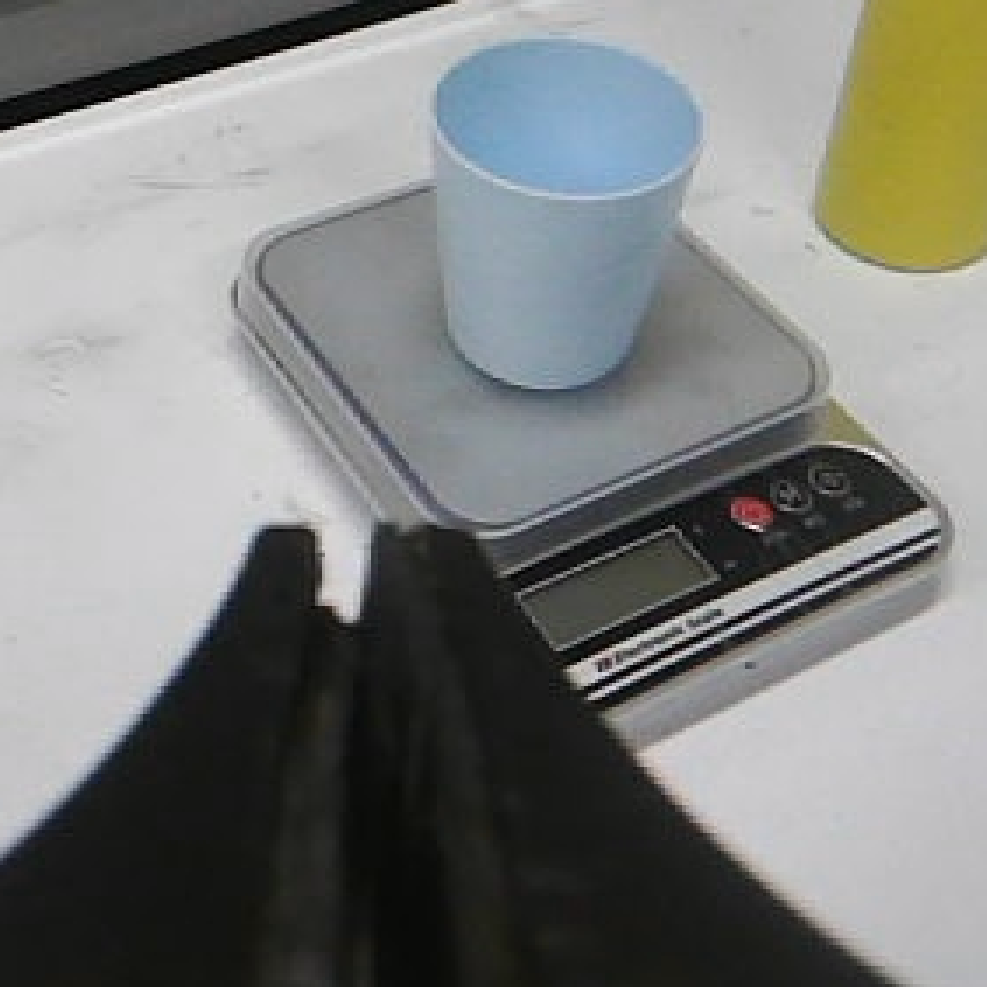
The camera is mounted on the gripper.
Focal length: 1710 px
the cup at x=565, y=134 broader than 140 millimetres
Reply YES or NO.
NO

Okay, and how long is the cup at x=565, y=134?
100 millimetres

